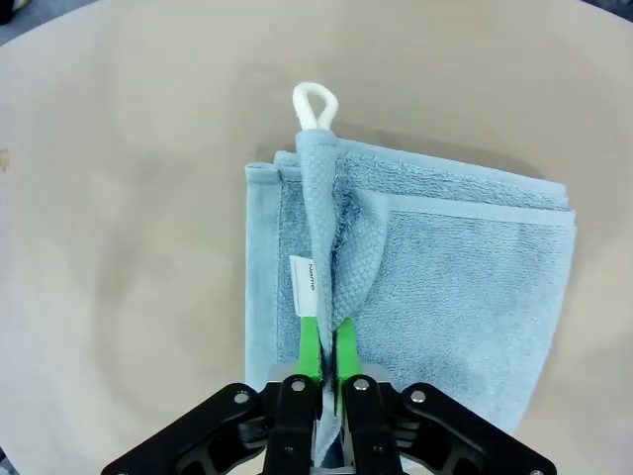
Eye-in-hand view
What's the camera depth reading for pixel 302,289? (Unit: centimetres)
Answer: Looks like 16.2 centimetres.
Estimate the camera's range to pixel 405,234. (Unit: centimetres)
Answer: The depth is 16.0 centimetres.
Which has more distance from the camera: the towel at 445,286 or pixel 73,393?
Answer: Pixel 73,393 is further away.
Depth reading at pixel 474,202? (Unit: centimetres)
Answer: Pixel 474,202 sits about 15.4 centimetres away.
